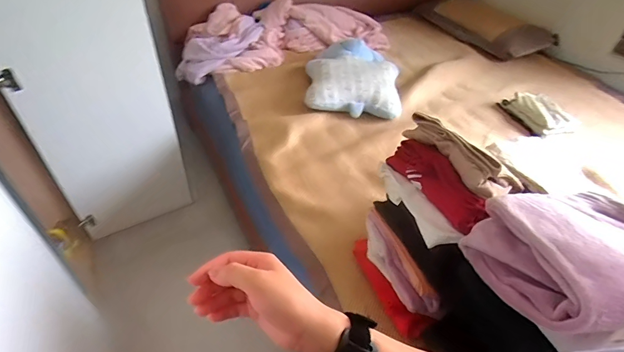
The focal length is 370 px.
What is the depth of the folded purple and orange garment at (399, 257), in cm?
83.8
